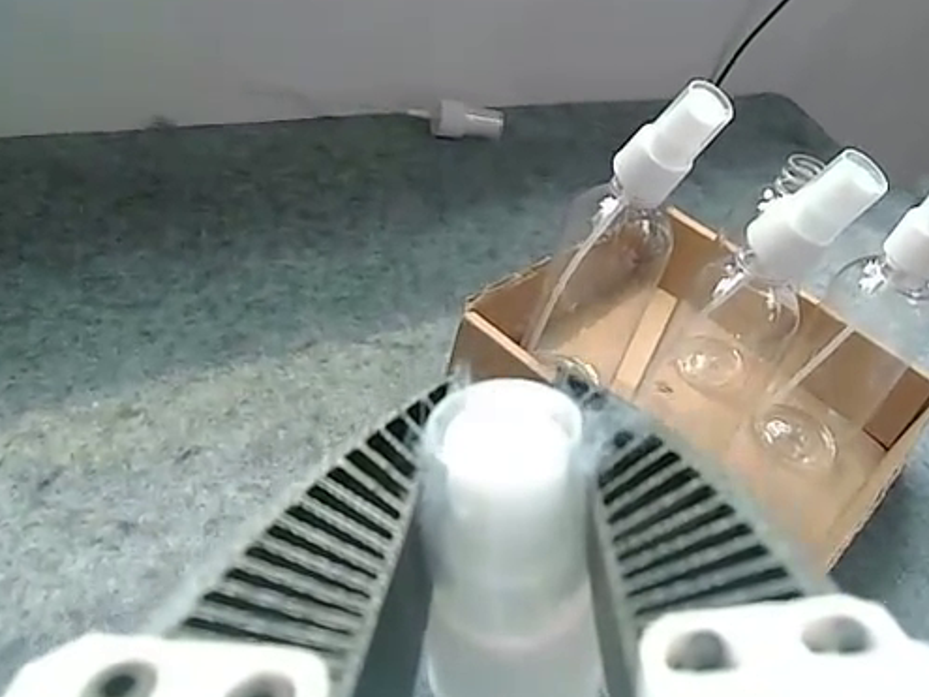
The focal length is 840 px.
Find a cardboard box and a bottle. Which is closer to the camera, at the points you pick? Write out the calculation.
Cardboard box: at (826, 508), depth ≈ 34.3 cm
Bottle: at (618, 239), depth ≈ 30.1 cm
Comparison: 30.1 < 34.3
Closer to the camera: bottle
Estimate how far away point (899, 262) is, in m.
0.306
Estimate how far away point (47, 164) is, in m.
0.383
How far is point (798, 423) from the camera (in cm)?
37.8
